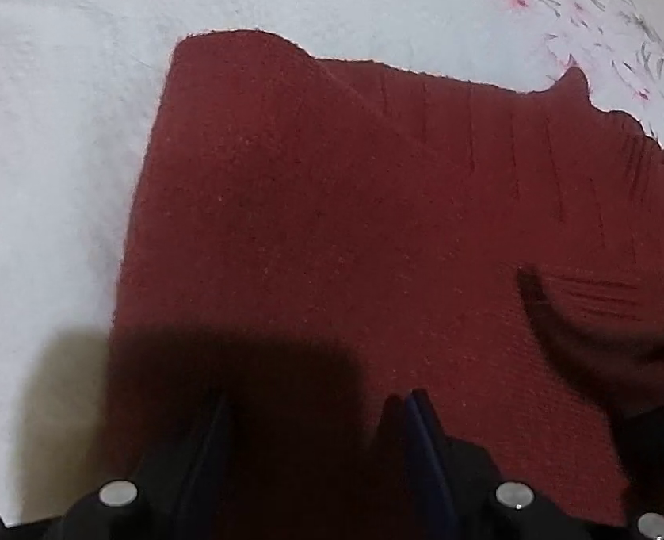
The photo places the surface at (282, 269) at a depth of 134 millimeters.
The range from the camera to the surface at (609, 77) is 303 millimeters.
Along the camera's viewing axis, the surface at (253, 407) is 117 millimeters out.
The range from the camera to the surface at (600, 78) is 296 millimeters.
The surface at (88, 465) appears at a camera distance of 110 millimeters.
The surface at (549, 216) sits 201 millimeters from the camera.
